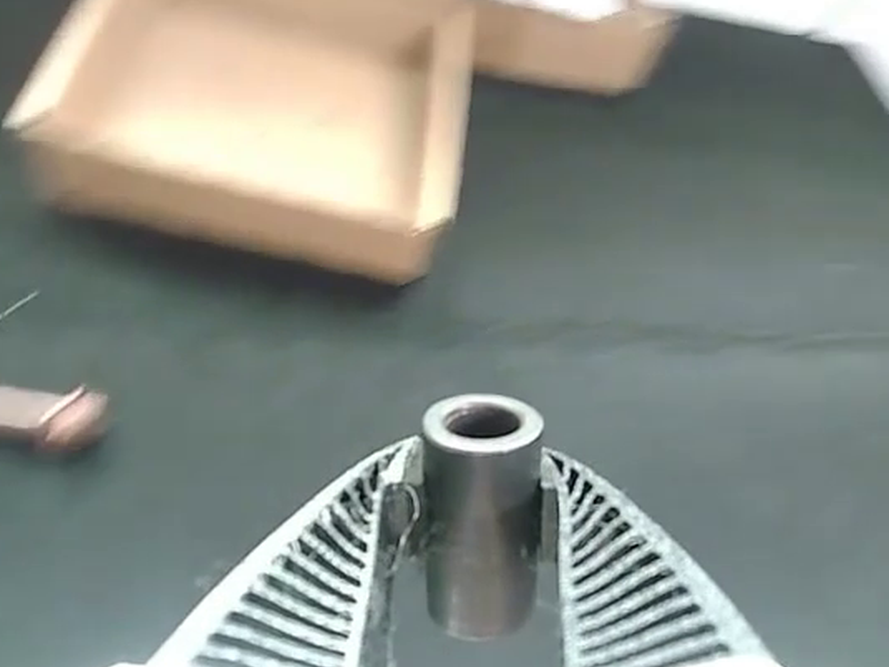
<question>The sleeve: how wide? Round it.</question>
<answer>It measures about 2 cm.</answer>
<question>Determine whether the cardboard box or the sleeve is closer to the camera.</question>
<answer>That's the sleeve.</answer>
<question>How long is the sleeve please? Round it.</question>
<answer>That's around 4 cm.</answer>
